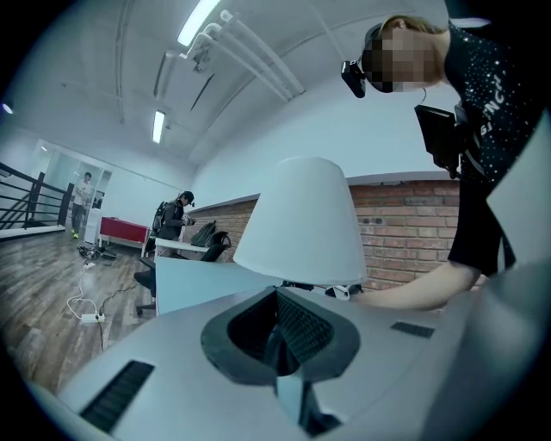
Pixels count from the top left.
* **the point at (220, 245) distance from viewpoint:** 107.8 cm
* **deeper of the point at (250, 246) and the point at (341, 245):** The point at (250, 246)
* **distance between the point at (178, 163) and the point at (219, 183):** 300.0 cm
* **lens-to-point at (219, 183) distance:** 200.6 cm
